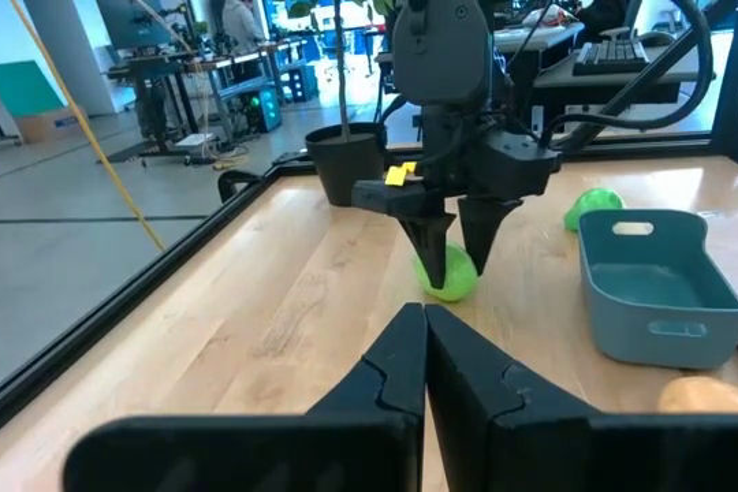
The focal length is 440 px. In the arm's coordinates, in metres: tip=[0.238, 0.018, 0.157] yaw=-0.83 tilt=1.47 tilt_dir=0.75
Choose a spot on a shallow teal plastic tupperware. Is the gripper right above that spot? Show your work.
Shallow teal plastic tupperware: at (671, 319)
Going straight down, the gripper lands: below the picture
Offset right in the picture ≈ 0.163 m
Offset up in the picture ≈ 0.145 m
Picture right, in the arm's axes = (cos(yaw), sin(yaw)) = (cos(-0.83), sin(-0.83)) = (0.675, -0.738)
Picture up, in the arm's axes = (-sin(yaw), cos(yaw)) = (0.738, 0.675)
Move = offset right · picture right + offset up · picture up = 0.163 · (0.675, -0.738) + 0.145 · (0.738, 0.675) = (0.217, -0.022) m
Target = tip + move = (0.238, 0.018) + (0.217, -0.022) = (0.455, -0.004) m
Distance to move = √(0.217² + (-0.022)²) = 0.218 m
Lined up (within 0.02 m)? 0.218 ≥ 0.02, so no
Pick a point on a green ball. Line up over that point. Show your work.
Green ball: at (461, 275)
Going straight down, the gripper lands: below the picture
Offset right in the picture ≈ 0.042 m
Offset up in the picture ≈ 0.255 m
Picture right, in the arm's axes = (cos(yaw), sin(yaw)) = (cos(-0.83), sin(-0.83)) = (0.675, -0.738)
Picture up, in the arm's axes = (-sin(yaw), cos(yaw)) = (0.738, 0.675)
Move = offset right · picture right + offset up · picture up = 0.042 · (0.675, -0.738) + 0.255 · (0.738, 0.675) = (0.217, 0.141) m
Target = tip + move = (0.238, 0.018) + (0.217, 0.141) = (0.455, 0.159) m
Distance to move = √(0.217² + 0.141²) = 0.259 m
Lined up already (within 0.02 m)? 0.259 ≥ 0.02, so no
